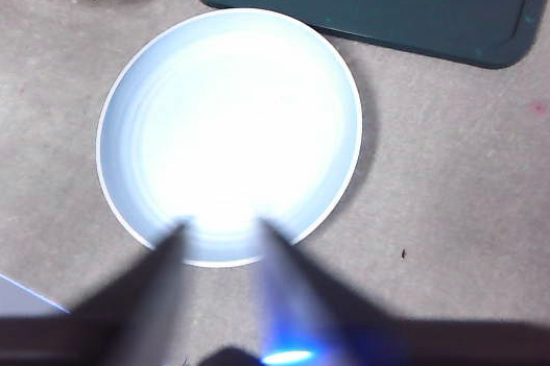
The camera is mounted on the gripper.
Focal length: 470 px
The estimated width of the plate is 0.197 m.
